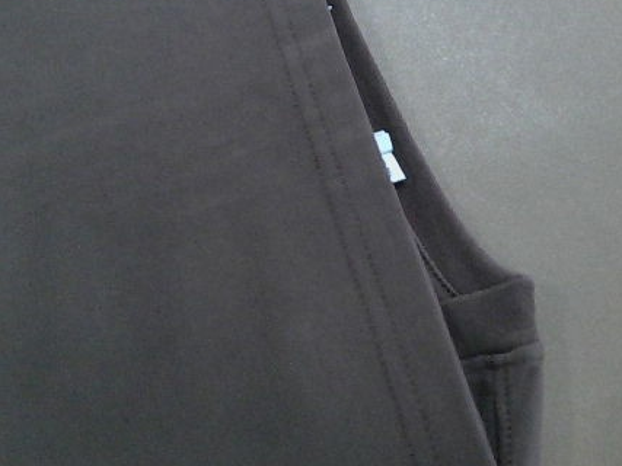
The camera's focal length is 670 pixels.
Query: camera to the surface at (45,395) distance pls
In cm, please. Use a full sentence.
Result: The camera is separated from the surface at (45,395) by 20.8 cm.
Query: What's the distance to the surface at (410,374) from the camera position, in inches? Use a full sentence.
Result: The camera sees the surface at (410,374) at a depth of 7.6 in.
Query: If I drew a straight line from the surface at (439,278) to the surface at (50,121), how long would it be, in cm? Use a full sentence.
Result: The estimated distance from the surface at (50,121) to the surface at (439,278) is 14.2 cm.
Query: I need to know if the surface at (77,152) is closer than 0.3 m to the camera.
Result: Yes
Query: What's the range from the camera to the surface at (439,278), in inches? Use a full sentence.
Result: Relative to the camera, the surface at (439,278) sits at a depth of 8.0 in.
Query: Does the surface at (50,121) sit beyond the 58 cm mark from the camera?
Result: No
